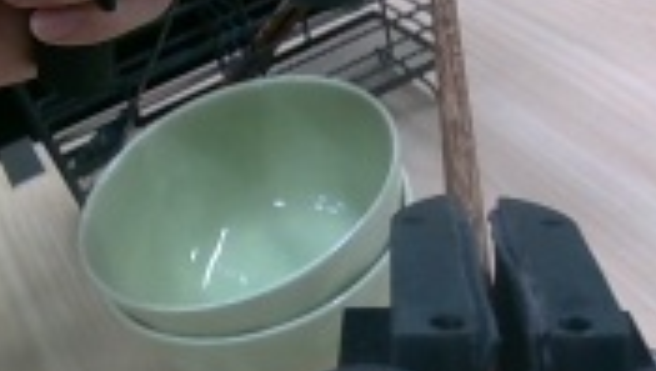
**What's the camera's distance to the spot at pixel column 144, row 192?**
The camera sees the spot at pixel column 144, row 192 at a depth of 34.0 cm.

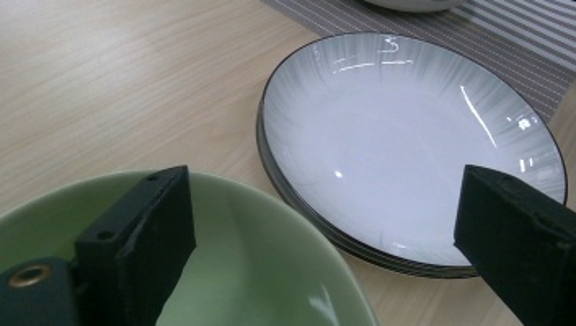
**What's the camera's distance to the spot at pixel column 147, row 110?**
The camera sees the spot at pixel column 147, row 110 at a depth of 24.4 cm.

